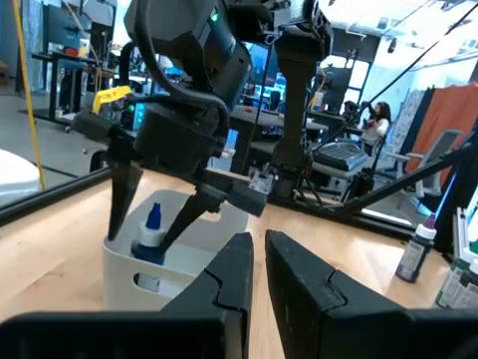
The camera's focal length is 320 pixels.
the tray seen at 129,274 in-plane fingertip correction ... left: 3.9 inches / down: 5.0 inches
tool tip to the tray seen at 129,274 along axis ... 6.1 inches
